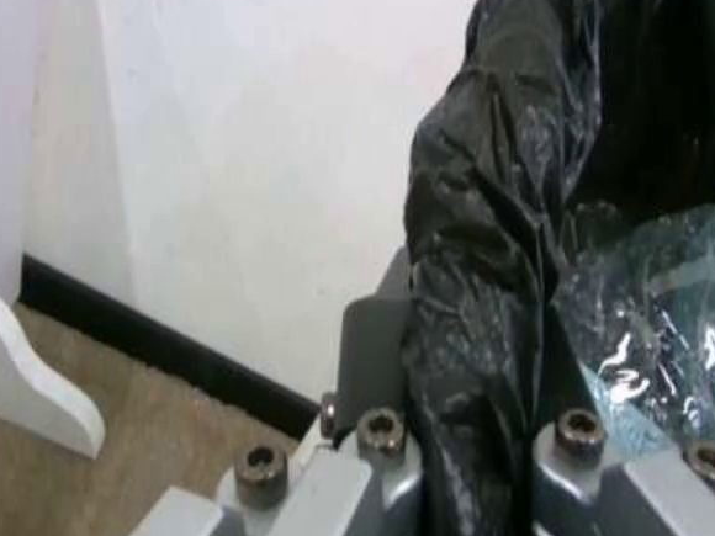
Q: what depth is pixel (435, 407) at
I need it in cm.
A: Estimated at 9.2 centimeters.
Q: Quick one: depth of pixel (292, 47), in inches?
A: The camera is 20.8 inches from pixel (292, 47).
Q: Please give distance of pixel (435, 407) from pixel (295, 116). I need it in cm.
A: I'd say 48.7 centimeters.
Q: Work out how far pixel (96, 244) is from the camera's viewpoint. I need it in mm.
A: Close to 654 millimeters.
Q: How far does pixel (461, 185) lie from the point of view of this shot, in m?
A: Approximately 0.102 meters.
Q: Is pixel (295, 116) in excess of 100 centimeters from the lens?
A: Nope
